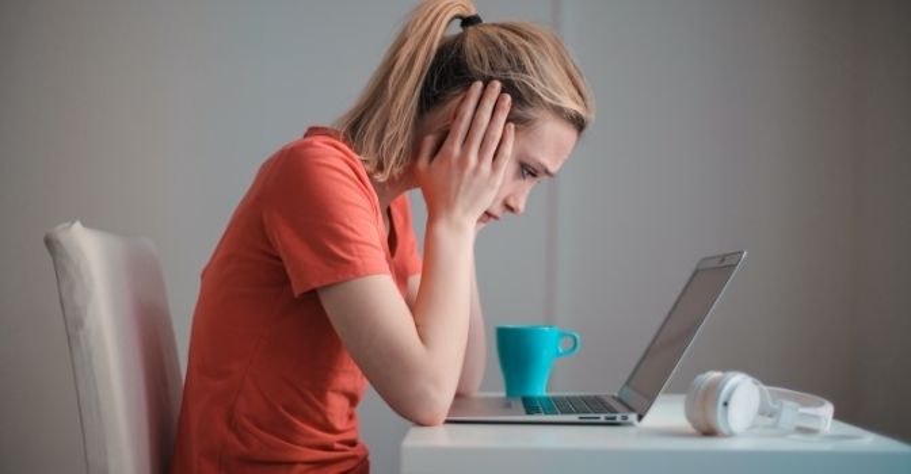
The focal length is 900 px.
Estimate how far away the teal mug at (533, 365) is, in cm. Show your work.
Edges: (496, 346), (581, 346)
Actual span ≈ 11.6 cm
Span in pixels = 581 − 496 = 85 px
Depth = focal length × actual span ÷ span in pixels = 900 × 11.6 ÷ 85 = 122.8 cm
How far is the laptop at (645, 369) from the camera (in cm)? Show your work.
Edges: (447, 422), (744, 252)
Actual span ≈ 40.5 cm
Span in pixels = √((744 − 447)² + (422 − 252)²) = 342 px
Depth = focal length × actual span ÷ span in pixels = 900 × 40.5 ÷ 342 = 106.6 cm
